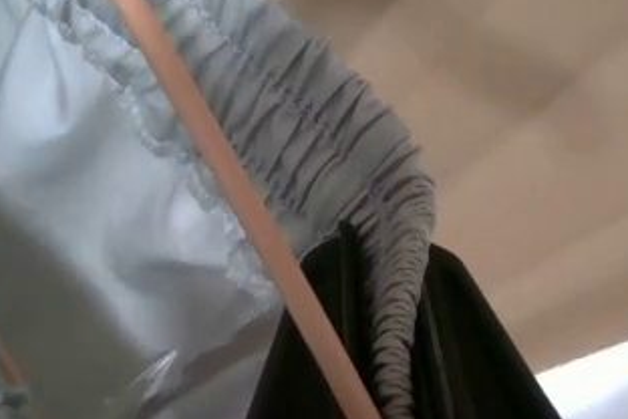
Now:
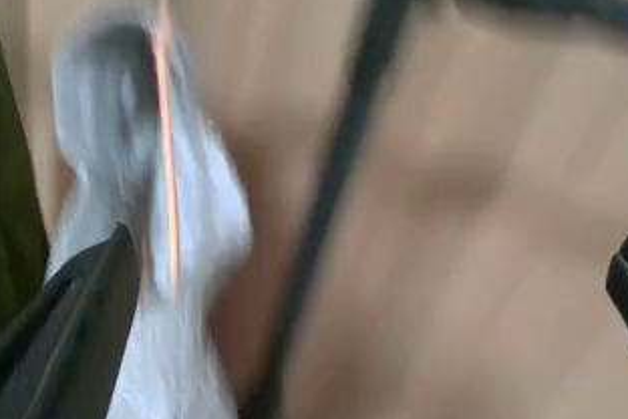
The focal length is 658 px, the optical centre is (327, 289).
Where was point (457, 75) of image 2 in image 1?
out of view
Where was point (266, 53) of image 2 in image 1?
out of view
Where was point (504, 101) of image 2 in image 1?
out of view
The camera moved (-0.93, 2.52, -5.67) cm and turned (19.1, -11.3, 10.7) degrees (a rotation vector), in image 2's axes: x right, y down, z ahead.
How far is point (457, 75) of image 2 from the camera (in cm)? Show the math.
In image 1: out of view, so can't triangulate
Estimated depth ~ 54.5 cm
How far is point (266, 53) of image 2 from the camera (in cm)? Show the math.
In image 1: out of view, so can't triangulate
Estimated depth ~ 51.3 cm
